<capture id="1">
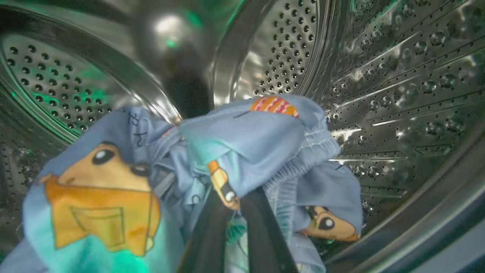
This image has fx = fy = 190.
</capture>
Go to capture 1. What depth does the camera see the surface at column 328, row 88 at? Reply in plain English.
It's about 27.7 cm away.
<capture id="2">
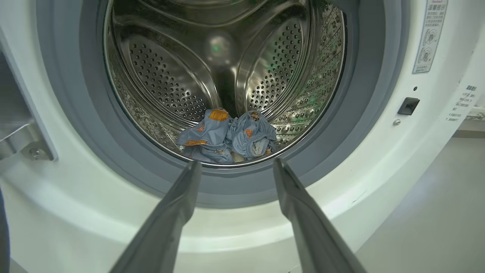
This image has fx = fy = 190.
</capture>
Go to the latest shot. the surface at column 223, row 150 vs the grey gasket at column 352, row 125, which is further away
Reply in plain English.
Probably the surface at column 223, row 150.
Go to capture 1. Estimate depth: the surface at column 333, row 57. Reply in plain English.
26.5 cm or so.
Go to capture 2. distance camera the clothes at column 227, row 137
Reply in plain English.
Maybe 36.7 cm.
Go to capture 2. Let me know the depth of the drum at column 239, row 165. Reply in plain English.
It's roughly 31.1 cm from the lens.
